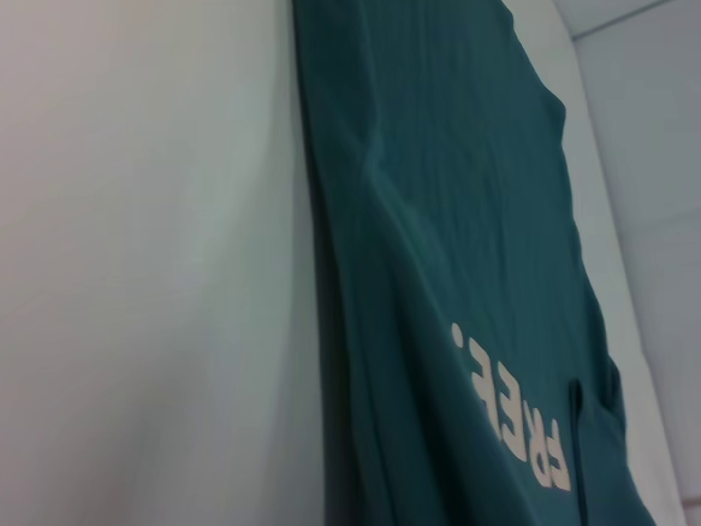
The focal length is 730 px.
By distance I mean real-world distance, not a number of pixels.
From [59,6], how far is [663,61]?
1.147 m

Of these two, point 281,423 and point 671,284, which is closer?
point 281,423

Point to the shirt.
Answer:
(451, 206)

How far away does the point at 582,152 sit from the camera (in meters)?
1.002

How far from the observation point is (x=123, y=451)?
0.176 meters

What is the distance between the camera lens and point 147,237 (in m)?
0.207

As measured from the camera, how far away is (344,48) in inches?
13.08

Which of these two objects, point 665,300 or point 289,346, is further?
point 665,300

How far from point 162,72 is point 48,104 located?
0.053 m

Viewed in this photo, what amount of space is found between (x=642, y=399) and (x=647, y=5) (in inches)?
27.37

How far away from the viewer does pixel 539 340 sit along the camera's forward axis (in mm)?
520

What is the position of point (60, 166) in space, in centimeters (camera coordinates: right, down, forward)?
(-7.4, -2.4, 18.7)

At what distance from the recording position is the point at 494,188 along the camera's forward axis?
1.744ft

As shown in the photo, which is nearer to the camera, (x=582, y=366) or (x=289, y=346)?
(x=289, y=346)

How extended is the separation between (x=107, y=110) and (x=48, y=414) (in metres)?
0.090

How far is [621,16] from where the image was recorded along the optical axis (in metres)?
1.230

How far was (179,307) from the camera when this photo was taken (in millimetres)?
210

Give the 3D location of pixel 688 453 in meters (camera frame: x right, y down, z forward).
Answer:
(0.417, 0.235, 0.917)
